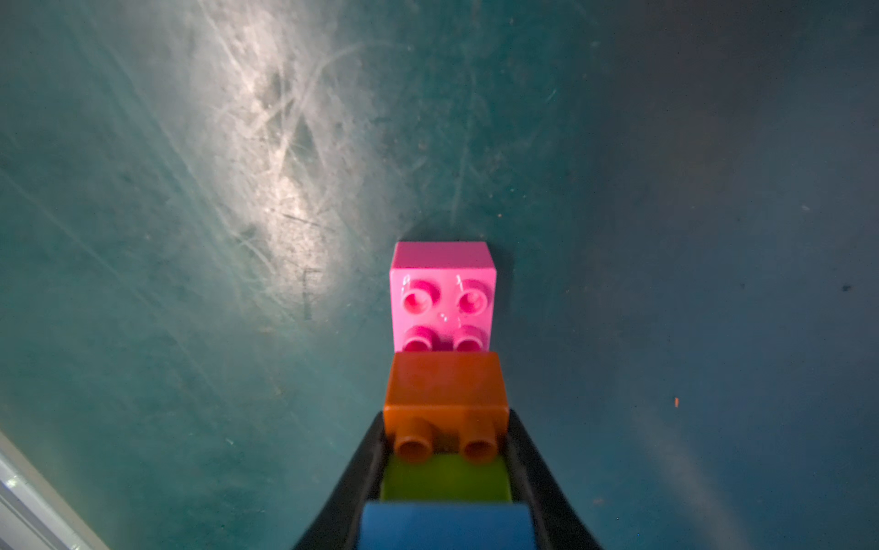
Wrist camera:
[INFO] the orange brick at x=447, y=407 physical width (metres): 0.031
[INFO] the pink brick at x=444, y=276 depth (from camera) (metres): 0.091
